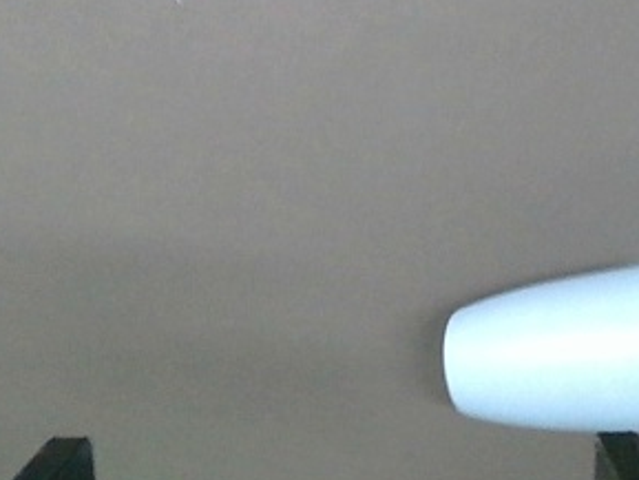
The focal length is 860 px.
Please estimate how far the cup located at (567, 348) lies from the point at (542, 182).
Straight line: 94mm.
Estimate the camera's range to the point at (9, 257).
It's 561mm away.
So is the cup located at (567, 348) further from the camera than 200mm, would you say? True or false?
True
For the point at (337, 45) and the point at (147, 414), whose distance to the camera is larger?
The point at (147, 414) is more distant.
Could you estimate how far the point at (383, 343) is from the camera?
486mm.
Estimate the distance from the camera to the point at (542, 182).
Around 437mm.
